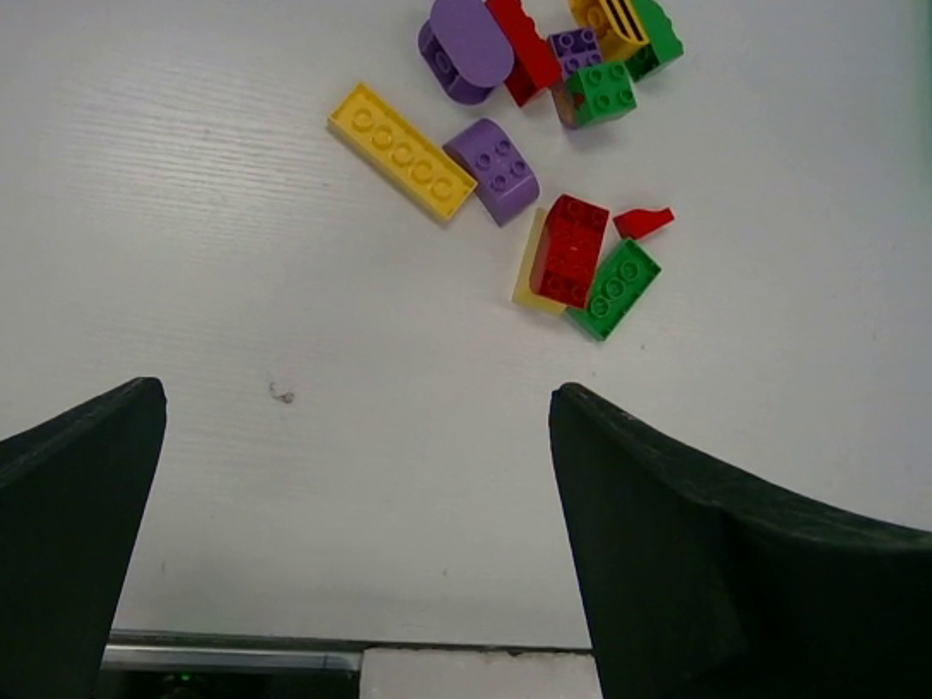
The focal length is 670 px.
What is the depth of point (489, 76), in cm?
39.4
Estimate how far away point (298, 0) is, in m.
0.41
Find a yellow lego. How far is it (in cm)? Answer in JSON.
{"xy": [374, 129], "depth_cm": 40.1}
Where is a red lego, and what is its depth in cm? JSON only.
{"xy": [538, 69], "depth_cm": 40.0}
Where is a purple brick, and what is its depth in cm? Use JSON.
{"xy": [507, 189], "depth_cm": 40.6}
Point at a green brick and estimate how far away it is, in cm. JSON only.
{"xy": [626, 274], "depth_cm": 42.7}
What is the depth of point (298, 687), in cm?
38.6
